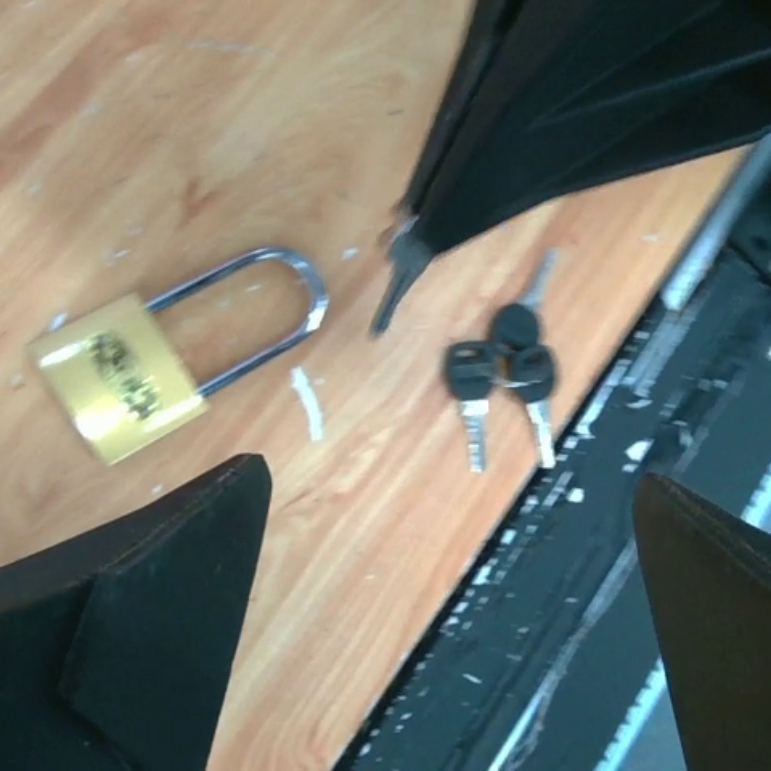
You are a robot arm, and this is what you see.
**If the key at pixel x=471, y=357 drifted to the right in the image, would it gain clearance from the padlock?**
Yes

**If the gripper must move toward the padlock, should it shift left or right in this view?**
Left

